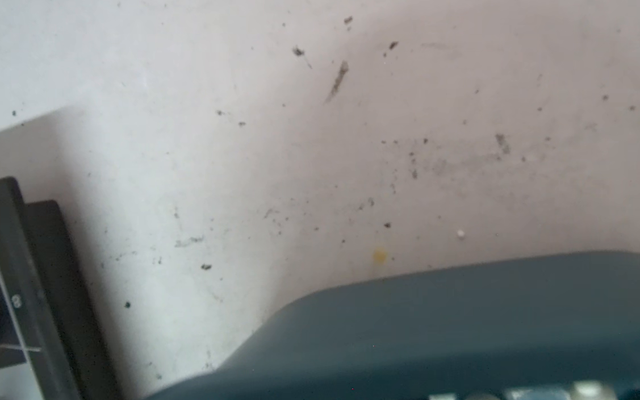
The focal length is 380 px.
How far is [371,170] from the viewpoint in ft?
0.36

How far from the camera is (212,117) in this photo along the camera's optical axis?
122mm

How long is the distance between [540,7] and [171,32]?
10.7 centimetres

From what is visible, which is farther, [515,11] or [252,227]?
[252,227]

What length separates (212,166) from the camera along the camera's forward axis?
0.12m

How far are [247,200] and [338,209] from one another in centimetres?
2.9

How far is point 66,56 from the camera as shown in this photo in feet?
0.43

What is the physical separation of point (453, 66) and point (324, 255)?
0.211 feet

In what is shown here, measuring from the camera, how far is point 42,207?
13.3 cm

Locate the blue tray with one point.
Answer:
[477, 334]

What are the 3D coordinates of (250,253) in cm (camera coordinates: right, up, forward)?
(-2.1, -1.6, 12.6)

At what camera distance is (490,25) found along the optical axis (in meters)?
0.10

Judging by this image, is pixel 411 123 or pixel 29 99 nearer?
pixel 411 123

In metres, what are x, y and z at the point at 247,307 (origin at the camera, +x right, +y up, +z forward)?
(-0.023, -0.032, 0.129)

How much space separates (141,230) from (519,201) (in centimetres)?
11.9

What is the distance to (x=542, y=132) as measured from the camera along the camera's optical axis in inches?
3.82

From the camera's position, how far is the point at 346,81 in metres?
0.11
